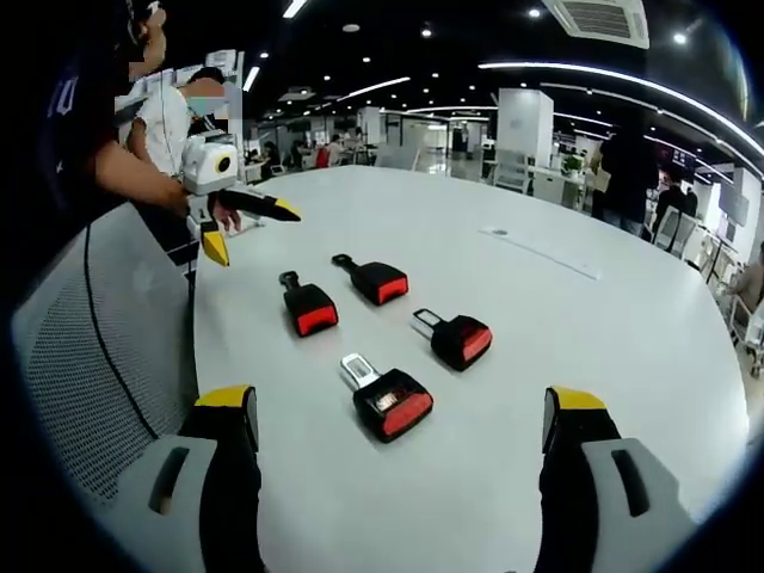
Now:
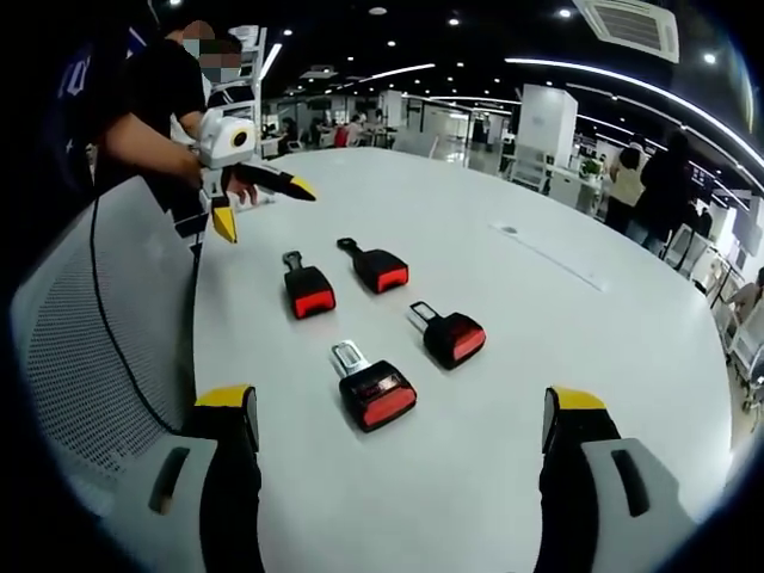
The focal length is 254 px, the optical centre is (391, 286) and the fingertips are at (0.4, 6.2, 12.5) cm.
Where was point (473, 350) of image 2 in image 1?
[481, 350]
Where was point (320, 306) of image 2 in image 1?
[323, 322]
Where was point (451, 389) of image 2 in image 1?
[465, 391]
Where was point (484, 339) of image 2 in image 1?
[490, 338]
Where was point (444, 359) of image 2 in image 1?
[455, 362]
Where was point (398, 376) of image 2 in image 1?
[412, 383]
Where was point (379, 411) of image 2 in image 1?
[397, 419]
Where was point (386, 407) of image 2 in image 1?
[403, 415]
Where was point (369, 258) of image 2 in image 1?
[366, 271]
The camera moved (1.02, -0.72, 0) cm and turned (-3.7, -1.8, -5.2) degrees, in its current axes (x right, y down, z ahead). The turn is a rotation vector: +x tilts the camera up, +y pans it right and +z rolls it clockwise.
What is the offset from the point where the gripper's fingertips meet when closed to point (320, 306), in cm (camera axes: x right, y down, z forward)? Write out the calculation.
In image 1: (323, 322)
Lens distortion: too large to triangulate
Depth by eye ~ 28.5 cm
Right of the camera ~ -8.2 cm
Down from the camera ~ 2.3 cm
Offset = (right, down, depth) - fingertips = (-8.2, 2.3, 28.5) - (0.4, 6.2, 12.5) = (-8.6, -3.9, 16.0) cm
Would the fingertips close on that exact spot? no
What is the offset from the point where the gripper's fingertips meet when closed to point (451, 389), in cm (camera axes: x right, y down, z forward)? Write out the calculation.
In image 1: (465, 391)
Lens distortion: small
Without the rotation = (465, 391) rotated by (3.7, 1.8, 5.2) degrees = (463, 380)
Disparity in x = 463 - 451 = 12 px
Pixels from centre = 463 - 391 = 72 px
Depth = (focal length * move right - pixels from centre * move ahead) / disparity = (254 * 1.02 - 72 * 0) / 12 = (259.08 - 0) / 12 = 259.08 / 12 = 21.6 cm
Right of the camera ~ 5.6 cm
Down from the camera ~ 9.6 cm
Offset = (right, down, depth) - fingertips = (5.6, 9.6, 21.6) - (0.4, 6.2, 12.5) = (5.2, 3.4, 9.1) cm
Would the fingertips close on that exact spot? no
